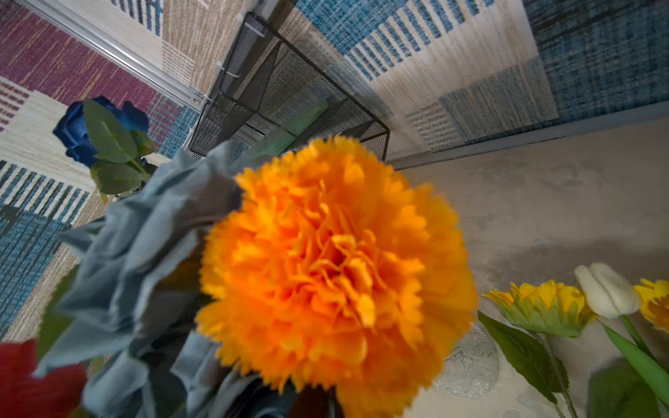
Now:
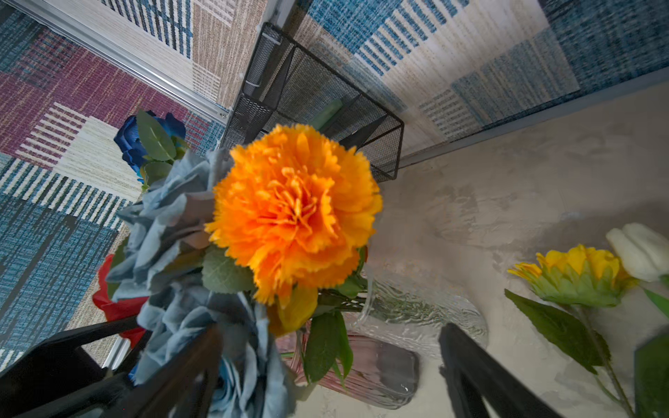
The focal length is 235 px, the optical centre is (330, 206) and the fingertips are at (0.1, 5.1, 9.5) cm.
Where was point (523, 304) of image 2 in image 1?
[494, 328]
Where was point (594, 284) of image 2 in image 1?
[560, 318]
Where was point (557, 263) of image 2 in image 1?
[529, 295]
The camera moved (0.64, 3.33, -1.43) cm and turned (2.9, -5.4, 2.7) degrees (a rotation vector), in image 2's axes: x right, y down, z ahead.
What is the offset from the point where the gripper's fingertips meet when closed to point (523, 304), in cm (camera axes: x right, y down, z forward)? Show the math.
In image 1: (494, 328)
Lens distortion: small
Without the rotation = (494, 328) rotated by (-2.9, 5.4, -2.7) degrees = (542, 345)
Shift in y = 345 - 304 = 41 px
Pixels from centre = 345 - 206 = 139 px
Depth = (focal length * move down - pixels from centre * move ahead) / shift = (235 * 3.33 - 139 * (-1.43)) / 41 = (782.55 - (-198.77)) / 41 = 981.32 / 41 = 23.9 cm
Right of the camera ≈ 19.6 cm
Down from the camera ≈ 9.4 cm
Offset = (right, down, depth) - fingertips = (19.6, 9.4, 23.9) - (0.1, 5.1, 9.5) = (19.5, 4.3, 14.4) cm
If I closed now, would that point be between the fingertips? no
